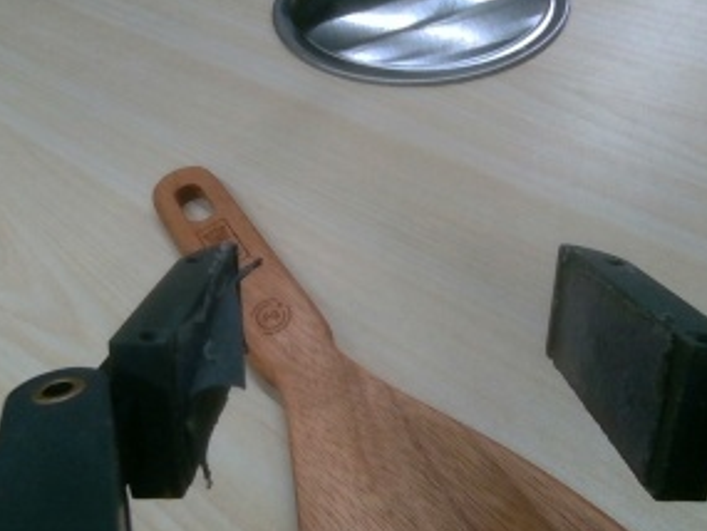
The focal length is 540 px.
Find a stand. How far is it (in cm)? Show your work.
Position in the image: (425, 8)
Endpoints: (274, 16), (566, 16)
Size in the image = 566 - 274 = 292 px
Real size ≈ 14.2 cm
Depth = focal length × real size / size in the image = 540 × 14.2 / 292 = 26.3 cm
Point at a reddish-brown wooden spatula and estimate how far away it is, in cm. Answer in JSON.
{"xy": [318, 365], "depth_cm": 14.3}
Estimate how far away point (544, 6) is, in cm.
25.6
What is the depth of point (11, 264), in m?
0.188
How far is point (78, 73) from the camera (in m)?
0.262
